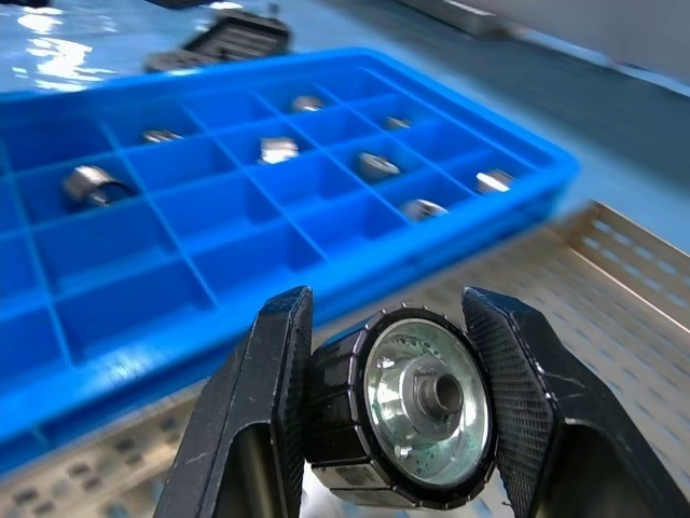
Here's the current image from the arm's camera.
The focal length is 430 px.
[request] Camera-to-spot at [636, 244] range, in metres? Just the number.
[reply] 0.259
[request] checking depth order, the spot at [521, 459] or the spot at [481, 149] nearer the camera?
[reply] spot at [521, 459]
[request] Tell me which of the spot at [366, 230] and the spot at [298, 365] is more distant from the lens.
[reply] spot at [366, 230]
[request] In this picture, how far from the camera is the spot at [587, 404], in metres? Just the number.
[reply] 0.060
